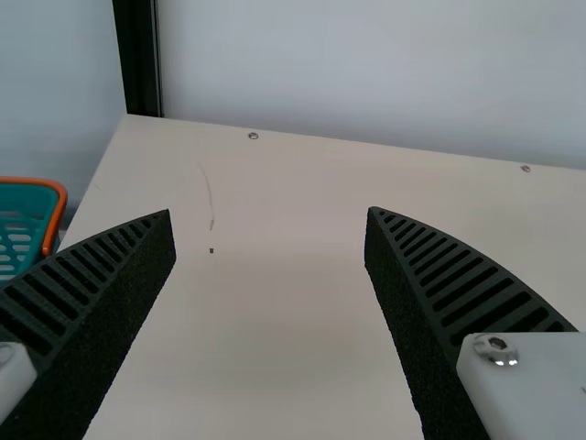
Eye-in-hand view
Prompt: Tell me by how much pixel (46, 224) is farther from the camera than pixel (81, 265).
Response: 25.1 cm

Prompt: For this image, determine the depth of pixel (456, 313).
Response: 8.2 cm

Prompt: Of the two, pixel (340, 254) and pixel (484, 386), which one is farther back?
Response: Pixel (340, 254)

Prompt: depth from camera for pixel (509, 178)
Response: 52.9 cm

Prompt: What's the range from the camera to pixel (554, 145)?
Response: 60.5 cm

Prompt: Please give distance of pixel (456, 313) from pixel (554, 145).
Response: 67.9 cm

